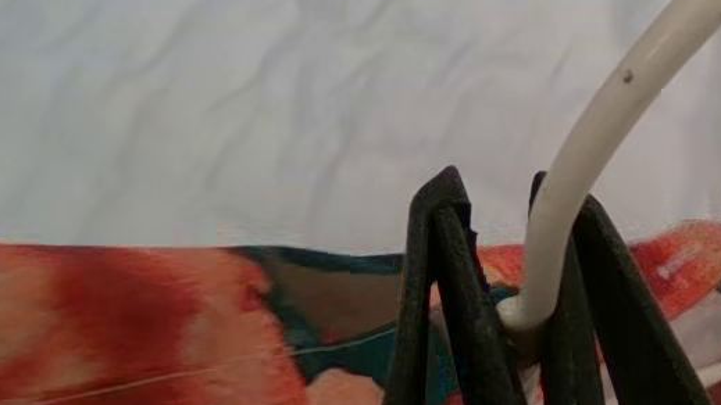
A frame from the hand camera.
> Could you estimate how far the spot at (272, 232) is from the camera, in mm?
494 mm
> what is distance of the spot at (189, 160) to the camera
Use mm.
528 mm
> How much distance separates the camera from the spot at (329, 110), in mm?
506 mm
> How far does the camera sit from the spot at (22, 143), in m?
0.571 m
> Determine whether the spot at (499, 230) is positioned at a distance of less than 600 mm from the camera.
Yes
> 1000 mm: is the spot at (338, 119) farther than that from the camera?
No
